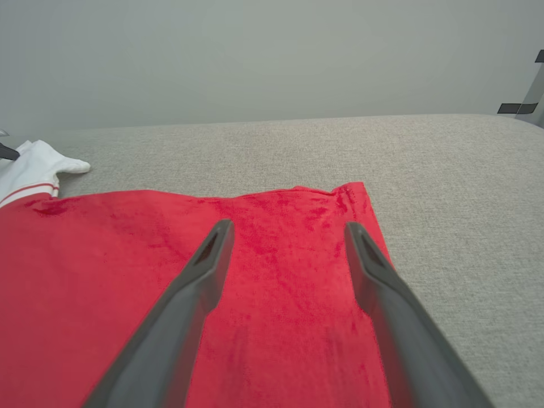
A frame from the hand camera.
The z-distance from the camera to the pale wall near (256, 56) is 487 millimeters.
The z-distance from the camera to the red cloth near (86, 271) is 193 millimeters.
The z-distance from the camera to the spot at pixel (222, 349) is 149 millimeters.
The z-distance from the camera to the spot at pixel (331, 19) is 431 millimeters.
The z-distance from the camera to the spot at pixel (412, 143) is 294 millimeters.
The z-distance from the camera to the spot at pixel (116, 283) is 185 millimeters.
Depth comparison of the spot at pixel (86, 33) and the spot at pixel (253, 145): the farther is the spot at pixel (86, 33).
The straight-line distance between the spot at pixel (200, 53) and the red cloth near (86, 271) is 439 millimeters.
